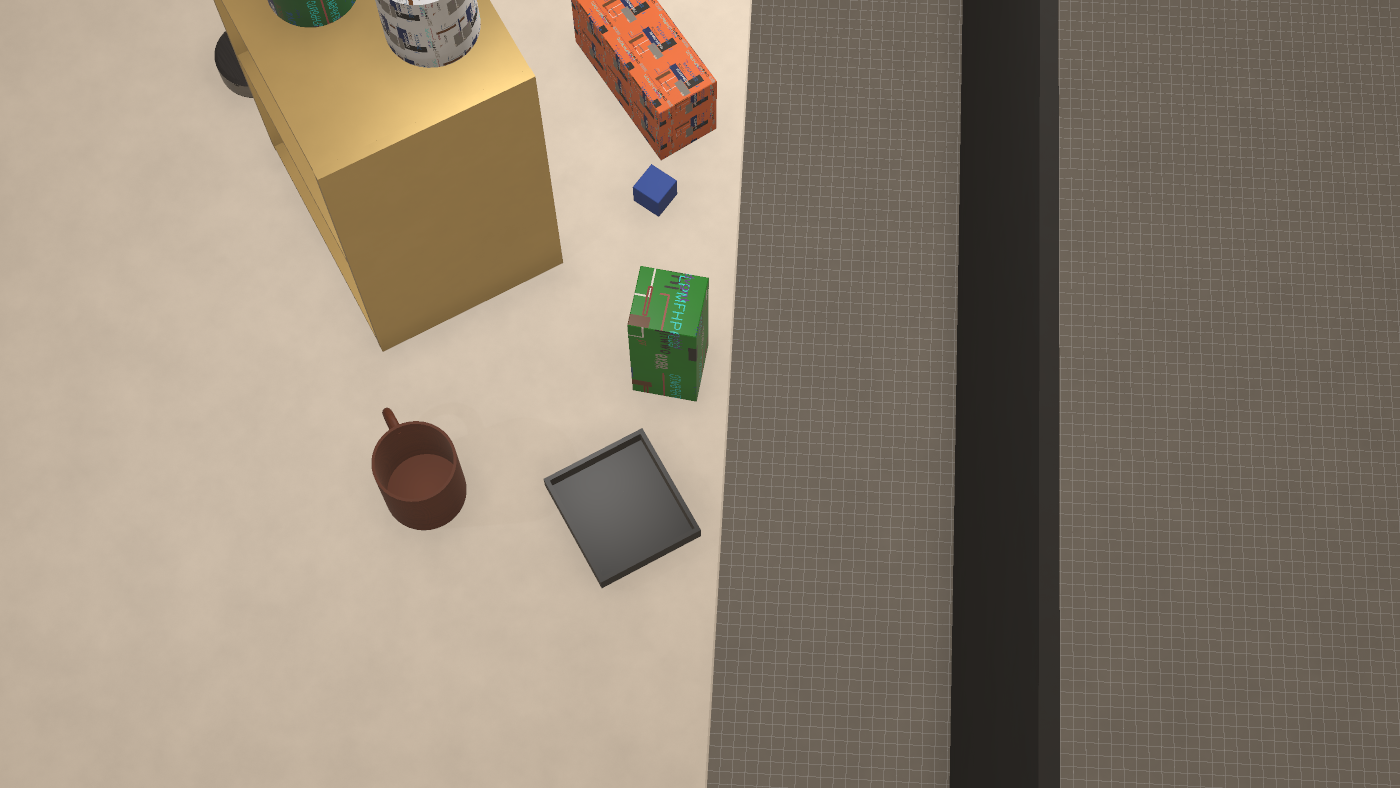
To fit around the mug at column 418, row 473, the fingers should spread 0.09 metres.
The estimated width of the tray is 0.12 metres.
